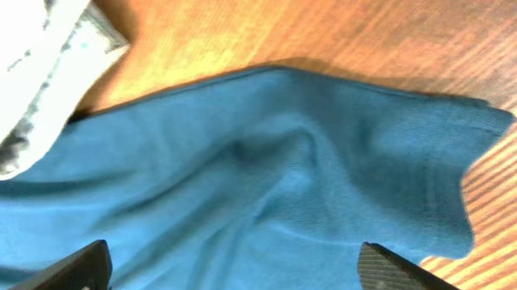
How much lateral travel brings the tool tip in line with the white fabric garment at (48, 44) (centimeters)? A rough figure will do. Answer: Left 12 cm
on the wrist cam picture how far up or down is the white fabric garment from where the fingers aim
I need it in centimeters. A rough figure will do. Answer: Up 6 cm
What's the approach-axis offset to the white fabric garment from the fingertips (centimeters)? A rough figure will do. Answer: 11 cm
